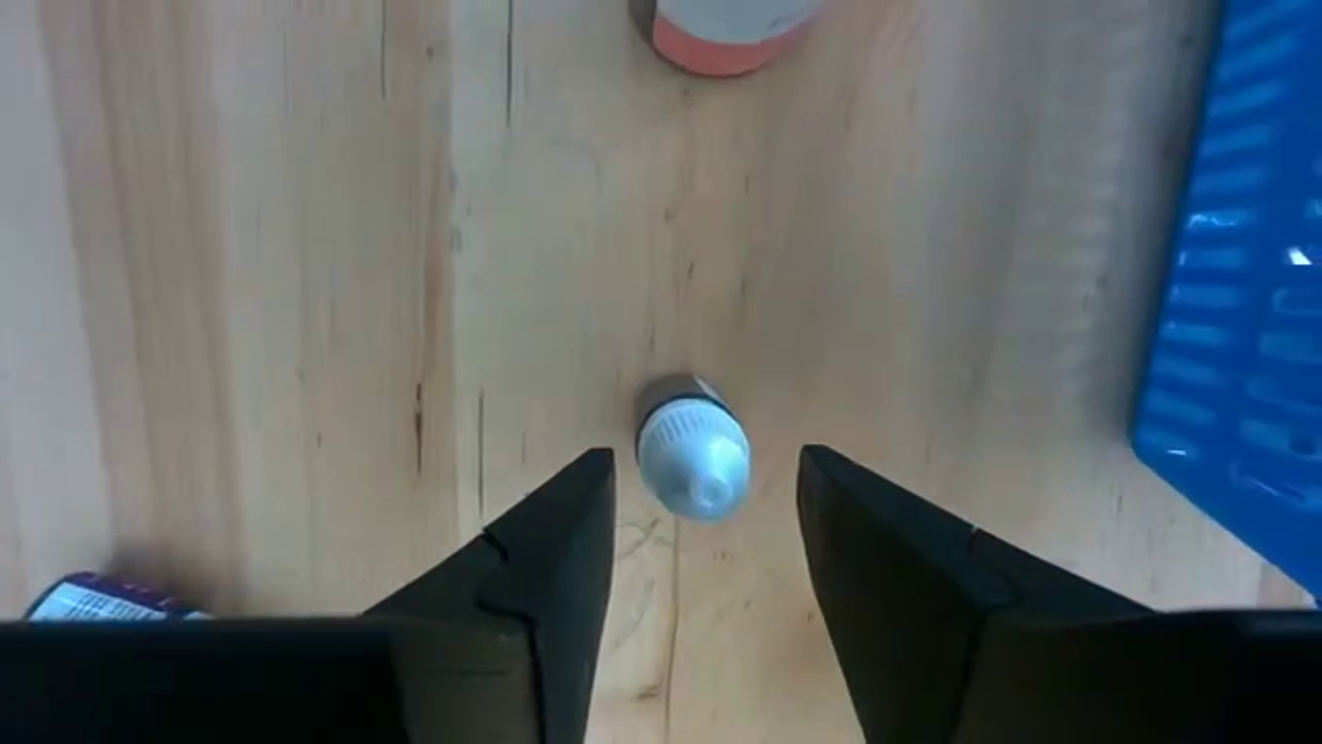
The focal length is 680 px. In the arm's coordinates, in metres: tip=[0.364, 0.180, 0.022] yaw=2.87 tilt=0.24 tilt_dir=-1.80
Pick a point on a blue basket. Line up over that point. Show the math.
Blue basket: at (1228, 426)
Spot straight below the gripper: (722, 486)
Offset right in the image: about 0.087 m
Offset up in the image: about 0.010 m
Image right, in the arm's axes = (cos(yaw), sin(yaw)) = (cos(2.87), sin(2.87)) = (-0.963, 0.268)
Image up, in the arm's axes = (-sin(yaw), cos(yaw)) = (-0.268, -0.963)
Move = offset right * image right + offset up * image up = 0.087 * (-0.963, 0.268) + 0.010 * (-0.268, -0.963) = (-0.086, 0.014) m
New position = tip + move = (0.364, 0.180) + (-0.086, 0.014) = (0.278, 0.194) m
Length of the move = sqrt((-0.086)^2 + 0.014^2) = 0.087 m
Lined up already (within 0.02 m)? 0.087 >= 0.02, so no
